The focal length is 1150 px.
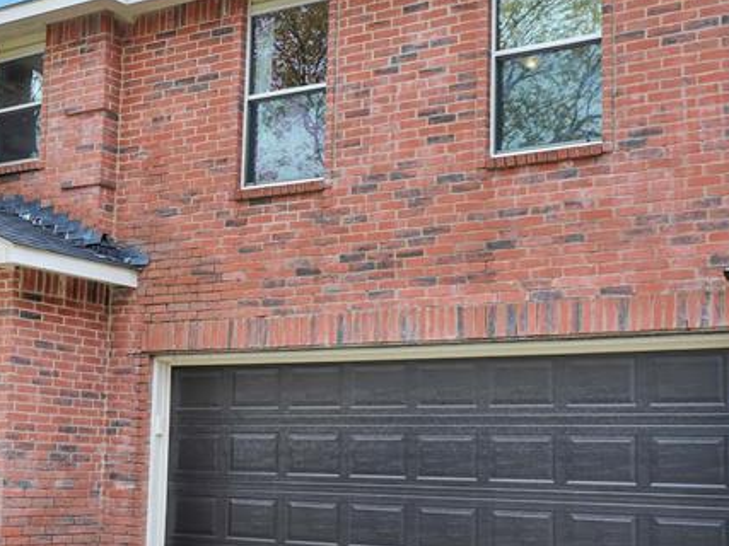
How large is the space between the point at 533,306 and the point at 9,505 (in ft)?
14.8

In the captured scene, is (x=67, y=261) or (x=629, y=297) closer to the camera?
(x=629, y=297)

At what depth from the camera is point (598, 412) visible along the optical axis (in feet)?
27.0

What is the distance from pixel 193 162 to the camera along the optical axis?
1017cm

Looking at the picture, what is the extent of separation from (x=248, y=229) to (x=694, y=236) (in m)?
3.69

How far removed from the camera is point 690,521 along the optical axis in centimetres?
781

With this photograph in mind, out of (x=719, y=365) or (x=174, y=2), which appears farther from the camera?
(x=174, y=2)

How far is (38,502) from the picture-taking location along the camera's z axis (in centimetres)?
942

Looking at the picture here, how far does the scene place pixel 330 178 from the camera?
938 cm

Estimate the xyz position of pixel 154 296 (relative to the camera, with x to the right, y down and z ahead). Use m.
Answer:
(-1.86, 0.20, 10.08)

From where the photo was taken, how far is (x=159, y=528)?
9.90 meters

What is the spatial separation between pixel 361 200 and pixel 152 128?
2442 mm

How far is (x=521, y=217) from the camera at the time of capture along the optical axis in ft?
27.8

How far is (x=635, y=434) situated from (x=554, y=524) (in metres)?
0.89

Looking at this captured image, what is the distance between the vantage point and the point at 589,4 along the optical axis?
28.5 feet

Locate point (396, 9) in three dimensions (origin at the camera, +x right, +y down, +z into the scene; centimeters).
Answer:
(25, -213, 941)

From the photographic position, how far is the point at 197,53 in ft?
34.2

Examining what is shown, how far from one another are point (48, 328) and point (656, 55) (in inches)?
210

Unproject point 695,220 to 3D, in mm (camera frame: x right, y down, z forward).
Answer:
(2196, -342, 7833)

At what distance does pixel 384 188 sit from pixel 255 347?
5.56ft

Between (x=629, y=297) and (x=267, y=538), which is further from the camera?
(x=267, y=538)
